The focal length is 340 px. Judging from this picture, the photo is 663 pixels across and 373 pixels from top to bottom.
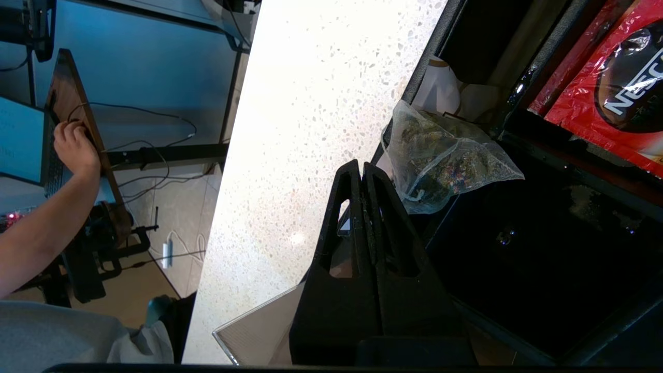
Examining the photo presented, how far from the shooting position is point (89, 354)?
70.1 centimetres

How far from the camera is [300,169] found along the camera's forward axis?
0.327 metres

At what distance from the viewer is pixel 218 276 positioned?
0.456 m

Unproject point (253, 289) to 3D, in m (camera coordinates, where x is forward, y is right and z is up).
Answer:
(0.409, -0.098, -0.117)

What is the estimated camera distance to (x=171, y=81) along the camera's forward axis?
5.053 feet

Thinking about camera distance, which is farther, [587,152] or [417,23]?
[417,23]

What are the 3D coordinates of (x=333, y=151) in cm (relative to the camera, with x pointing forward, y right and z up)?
(29.7, -0.1, 3.5)

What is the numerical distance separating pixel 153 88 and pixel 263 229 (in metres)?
1.429

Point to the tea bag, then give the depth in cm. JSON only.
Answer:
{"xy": [445, 160], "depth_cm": 13.2}

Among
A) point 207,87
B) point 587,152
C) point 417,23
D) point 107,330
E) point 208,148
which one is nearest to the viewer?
point 587,152

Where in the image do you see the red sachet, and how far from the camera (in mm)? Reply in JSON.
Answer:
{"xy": [606, 77], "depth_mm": 136}

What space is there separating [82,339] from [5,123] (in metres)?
0.736

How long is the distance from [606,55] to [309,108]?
0.722 ft

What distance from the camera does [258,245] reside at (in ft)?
1.269

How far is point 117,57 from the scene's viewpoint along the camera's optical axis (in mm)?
1344

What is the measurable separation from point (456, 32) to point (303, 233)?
24.1cm

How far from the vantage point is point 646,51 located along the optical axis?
0.128m

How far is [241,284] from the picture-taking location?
0.425 metres

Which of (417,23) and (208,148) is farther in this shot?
(208,148)
